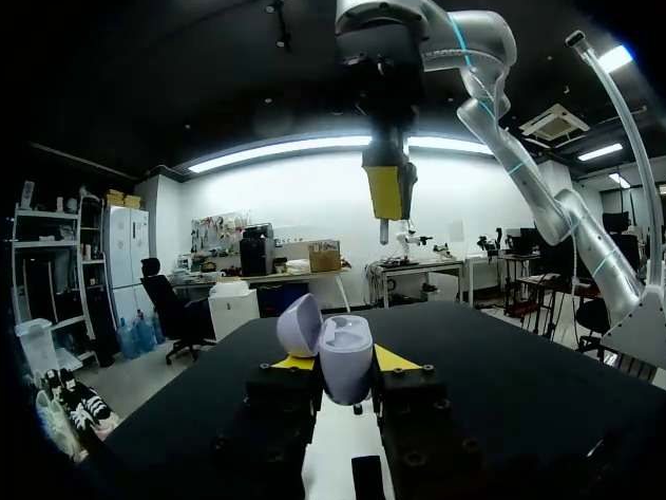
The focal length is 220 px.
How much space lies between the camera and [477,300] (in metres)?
2.936

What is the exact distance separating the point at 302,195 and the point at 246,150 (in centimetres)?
106.4

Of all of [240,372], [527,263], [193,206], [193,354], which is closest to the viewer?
[240,372]

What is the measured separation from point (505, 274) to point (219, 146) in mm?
4965

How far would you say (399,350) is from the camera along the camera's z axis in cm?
37.7

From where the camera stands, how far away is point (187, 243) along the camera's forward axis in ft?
10.667

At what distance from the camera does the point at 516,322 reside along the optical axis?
6.091ft

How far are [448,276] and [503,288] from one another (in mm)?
1192

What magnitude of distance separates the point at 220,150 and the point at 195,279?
193.5cm

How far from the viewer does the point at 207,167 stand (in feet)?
9.406

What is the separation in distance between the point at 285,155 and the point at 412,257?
2430mm

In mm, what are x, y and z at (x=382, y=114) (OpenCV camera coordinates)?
(33, -96, 134)

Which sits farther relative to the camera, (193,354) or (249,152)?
(249,152)

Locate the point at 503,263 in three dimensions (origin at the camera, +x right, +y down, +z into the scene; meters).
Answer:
(2.751, 0.182, 2.827)

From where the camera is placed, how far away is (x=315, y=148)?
3158mm

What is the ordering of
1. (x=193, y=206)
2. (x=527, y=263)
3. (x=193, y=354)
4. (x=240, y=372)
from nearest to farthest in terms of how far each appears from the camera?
(x=240, y=372), (x=193, y=354), (x=527, y=263), (x=193, y=206)

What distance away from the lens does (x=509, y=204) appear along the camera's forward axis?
2.995m

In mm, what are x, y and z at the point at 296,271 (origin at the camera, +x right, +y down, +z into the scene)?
(-439, 247, 2614)

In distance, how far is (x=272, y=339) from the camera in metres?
0.490

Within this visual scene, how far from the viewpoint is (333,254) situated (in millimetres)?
2504

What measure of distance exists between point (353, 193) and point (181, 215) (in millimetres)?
3034

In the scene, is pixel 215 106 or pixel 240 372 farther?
pixel 215 106
